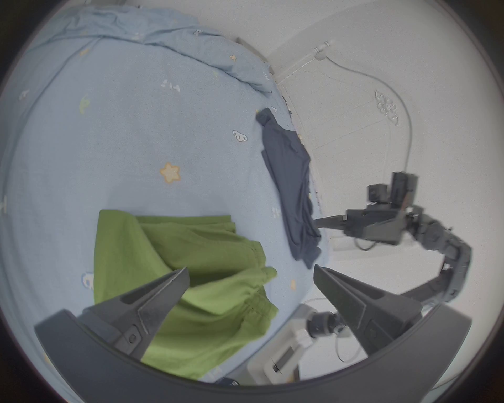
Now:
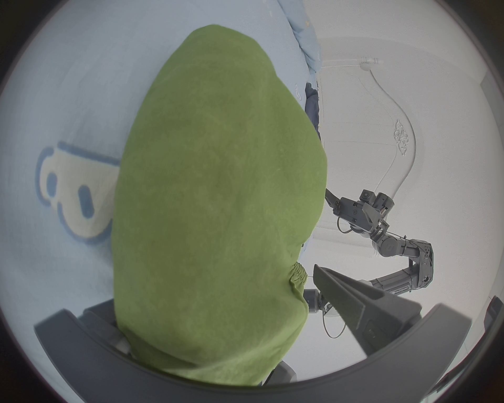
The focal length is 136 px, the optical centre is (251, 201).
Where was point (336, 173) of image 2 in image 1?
[336, 178]
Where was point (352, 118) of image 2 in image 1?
[330, 115]
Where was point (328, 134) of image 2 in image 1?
[314, 142]
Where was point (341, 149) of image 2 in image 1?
[332, 151]
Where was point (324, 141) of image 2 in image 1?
[313, 150]
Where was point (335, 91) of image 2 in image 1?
[304, 96]
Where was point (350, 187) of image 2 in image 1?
[356, 186]
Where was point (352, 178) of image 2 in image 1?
[354, 175]
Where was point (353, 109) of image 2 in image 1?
[328, 105]
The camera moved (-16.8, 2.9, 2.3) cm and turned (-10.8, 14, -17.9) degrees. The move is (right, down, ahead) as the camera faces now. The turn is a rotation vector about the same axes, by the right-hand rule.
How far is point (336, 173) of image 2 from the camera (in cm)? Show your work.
Same point in image 1: (336, 178)
Lens distortion: too large to triangulate
Depth by eye ≈ 72.9 cm
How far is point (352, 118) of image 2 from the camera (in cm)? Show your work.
Same point in image 1: (330, 115)
Lens distortion: too large to triangulate
Depth by eye ≈ 65.5 cm
